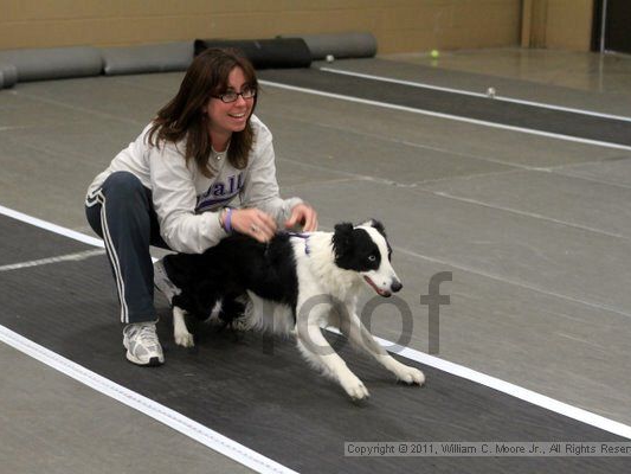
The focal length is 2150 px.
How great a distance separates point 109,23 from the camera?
20.1 meters

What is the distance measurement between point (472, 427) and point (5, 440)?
4.15 ft

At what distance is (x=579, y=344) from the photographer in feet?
23.5

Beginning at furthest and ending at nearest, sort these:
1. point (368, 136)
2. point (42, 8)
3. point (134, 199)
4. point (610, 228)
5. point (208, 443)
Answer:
point (42, 8) → point (368, 136) → point (610, 228) → point (134, 199) → point (208, 443)

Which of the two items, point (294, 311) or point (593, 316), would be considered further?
point (593, 316)

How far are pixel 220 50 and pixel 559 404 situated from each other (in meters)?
1.51

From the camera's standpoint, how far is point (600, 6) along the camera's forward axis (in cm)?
2473

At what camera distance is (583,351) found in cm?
703

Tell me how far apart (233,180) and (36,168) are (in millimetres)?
5236

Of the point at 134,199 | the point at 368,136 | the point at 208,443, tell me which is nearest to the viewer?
the point at 208,443

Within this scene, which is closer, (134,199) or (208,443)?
(208,443)

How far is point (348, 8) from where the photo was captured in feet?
75.5

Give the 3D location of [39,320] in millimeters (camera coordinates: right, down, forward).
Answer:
(-946, 286, 7365)

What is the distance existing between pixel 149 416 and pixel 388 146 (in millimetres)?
8051

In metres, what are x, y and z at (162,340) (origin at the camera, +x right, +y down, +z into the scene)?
(-0.50, 0.34, 7.05)

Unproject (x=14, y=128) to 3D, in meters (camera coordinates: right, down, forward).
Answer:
(-2.00, -0.72, 14.31)

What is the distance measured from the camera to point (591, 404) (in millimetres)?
6209

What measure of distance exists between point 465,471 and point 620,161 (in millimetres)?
8035

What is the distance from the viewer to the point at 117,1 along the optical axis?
20159 mm

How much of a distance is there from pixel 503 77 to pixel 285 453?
50.4ft

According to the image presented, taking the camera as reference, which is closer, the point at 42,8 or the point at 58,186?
the point at 58,186

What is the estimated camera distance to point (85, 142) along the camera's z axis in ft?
44.3

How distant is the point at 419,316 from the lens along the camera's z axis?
7.68 meters
